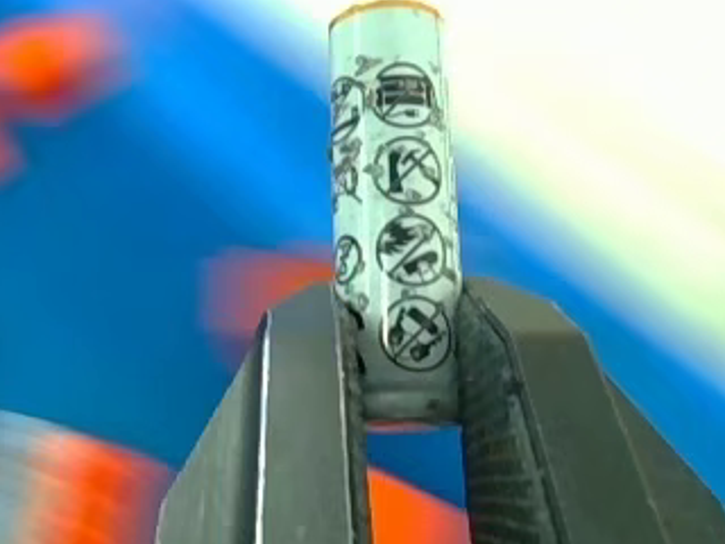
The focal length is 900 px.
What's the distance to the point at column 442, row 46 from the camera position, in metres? about 0.108 metres
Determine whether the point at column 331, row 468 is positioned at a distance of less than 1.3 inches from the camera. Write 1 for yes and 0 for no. 0
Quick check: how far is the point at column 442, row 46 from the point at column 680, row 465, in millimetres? about 58 millimetres
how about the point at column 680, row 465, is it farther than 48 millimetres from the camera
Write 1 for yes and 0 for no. 1
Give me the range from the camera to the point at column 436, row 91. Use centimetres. about 10.4 centimetres
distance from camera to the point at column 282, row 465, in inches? about 2.6 inches
